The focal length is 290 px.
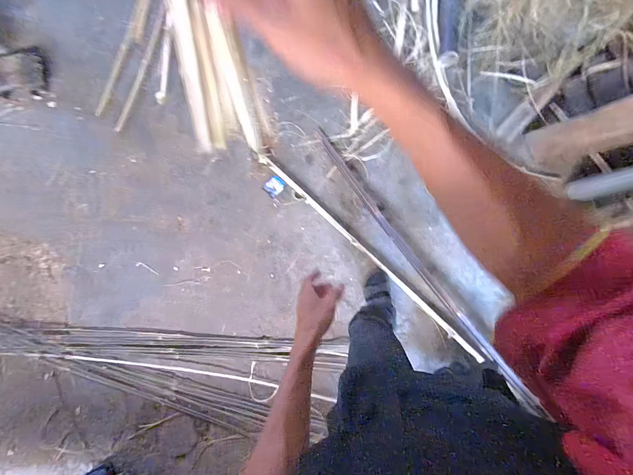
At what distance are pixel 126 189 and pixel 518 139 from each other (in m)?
1.589

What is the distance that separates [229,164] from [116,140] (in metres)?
0.559

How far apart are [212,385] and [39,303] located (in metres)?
0.922

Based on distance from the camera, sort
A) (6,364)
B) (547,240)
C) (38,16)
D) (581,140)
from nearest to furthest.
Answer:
(547,240) → (581,140) → (38,16) → (6,364)

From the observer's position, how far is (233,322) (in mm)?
1240

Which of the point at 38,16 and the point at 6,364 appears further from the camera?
the point at 6,364

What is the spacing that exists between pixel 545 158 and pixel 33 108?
215.2 centimetres

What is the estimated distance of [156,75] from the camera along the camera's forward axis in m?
1.228

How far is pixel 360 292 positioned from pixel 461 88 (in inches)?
32.44

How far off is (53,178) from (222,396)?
1.239m

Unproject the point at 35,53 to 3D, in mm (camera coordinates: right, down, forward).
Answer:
(-1250, -819, 1307)

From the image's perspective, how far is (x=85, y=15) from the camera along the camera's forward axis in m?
1.263

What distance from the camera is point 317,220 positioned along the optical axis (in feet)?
3.870

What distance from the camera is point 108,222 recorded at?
1.334m

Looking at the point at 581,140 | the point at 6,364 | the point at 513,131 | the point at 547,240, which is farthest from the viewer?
the point at 6,364

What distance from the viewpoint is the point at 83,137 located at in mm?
1423

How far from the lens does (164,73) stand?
1192mm

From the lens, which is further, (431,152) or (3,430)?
(3,430)

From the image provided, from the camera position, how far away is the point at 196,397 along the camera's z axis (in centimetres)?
128.7

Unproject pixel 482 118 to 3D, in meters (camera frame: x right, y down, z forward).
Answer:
(0.590, -0.424, 1.045)

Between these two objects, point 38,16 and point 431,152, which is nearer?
point 431,152

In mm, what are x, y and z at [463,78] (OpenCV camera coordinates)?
(519, -564, 1040)

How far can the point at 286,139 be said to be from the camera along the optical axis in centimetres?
118.9
